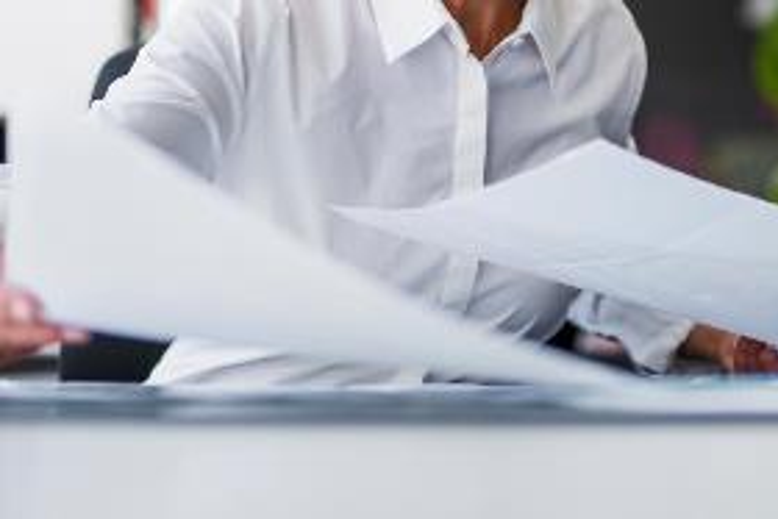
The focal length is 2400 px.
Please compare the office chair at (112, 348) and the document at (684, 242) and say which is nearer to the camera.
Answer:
The document.
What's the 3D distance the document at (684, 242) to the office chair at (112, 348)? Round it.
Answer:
119 cm.
